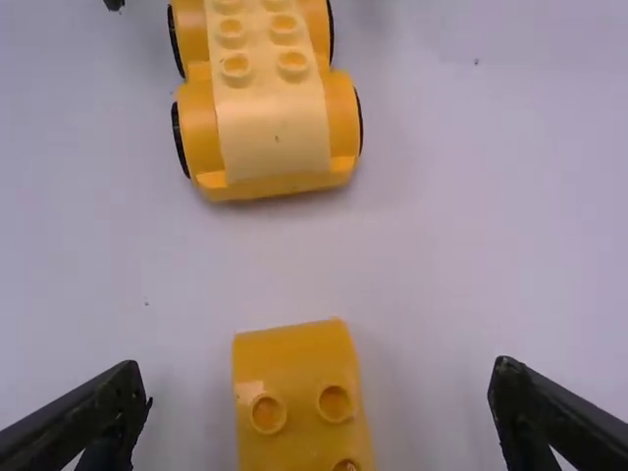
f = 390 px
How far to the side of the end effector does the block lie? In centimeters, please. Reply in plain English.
It comes to 0.5 cm to the left.

